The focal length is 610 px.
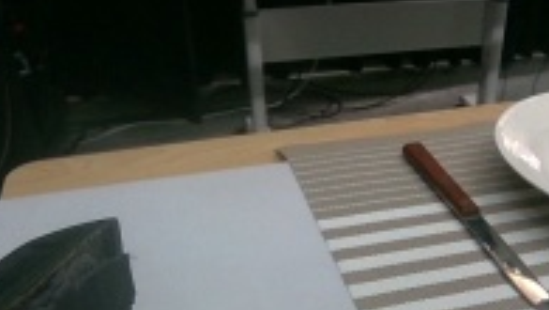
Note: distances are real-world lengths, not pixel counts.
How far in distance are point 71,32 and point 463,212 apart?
1793mm

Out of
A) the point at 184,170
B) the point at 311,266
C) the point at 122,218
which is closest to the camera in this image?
the point at 311,266

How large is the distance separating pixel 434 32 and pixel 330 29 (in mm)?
324

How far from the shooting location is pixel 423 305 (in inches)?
12.05

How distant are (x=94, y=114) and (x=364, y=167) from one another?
179.7cm

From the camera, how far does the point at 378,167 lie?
1.455 feet

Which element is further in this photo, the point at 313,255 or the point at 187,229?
the point at 187,229

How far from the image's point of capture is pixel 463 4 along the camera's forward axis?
1.822 m

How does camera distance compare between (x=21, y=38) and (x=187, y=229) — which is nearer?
(x=187, y=229)

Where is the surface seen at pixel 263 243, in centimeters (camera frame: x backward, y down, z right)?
(-36.8, 5.3, -0.6)

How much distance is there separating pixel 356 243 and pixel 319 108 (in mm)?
1741

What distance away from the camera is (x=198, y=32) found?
2.138m

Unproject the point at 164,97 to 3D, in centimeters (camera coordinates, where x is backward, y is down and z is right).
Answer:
(-185.1, -16.0, -30.5)

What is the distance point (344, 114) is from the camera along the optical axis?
204.8cm

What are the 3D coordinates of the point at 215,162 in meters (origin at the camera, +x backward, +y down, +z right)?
(-0.502, 0.007, -0.045)

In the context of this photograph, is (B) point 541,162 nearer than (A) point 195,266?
No

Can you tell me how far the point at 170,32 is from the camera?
1.715 metres

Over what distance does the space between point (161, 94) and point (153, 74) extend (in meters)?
0.059

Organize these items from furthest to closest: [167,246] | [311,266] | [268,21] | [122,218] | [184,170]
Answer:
[268,21], [184,170], [122,218], [167,246], [311,266]

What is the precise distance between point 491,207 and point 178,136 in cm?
163.4

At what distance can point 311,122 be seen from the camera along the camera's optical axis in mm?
2002

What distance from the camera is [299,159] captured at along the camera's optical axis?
465 mm

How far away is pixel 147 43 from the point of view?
179.0cm
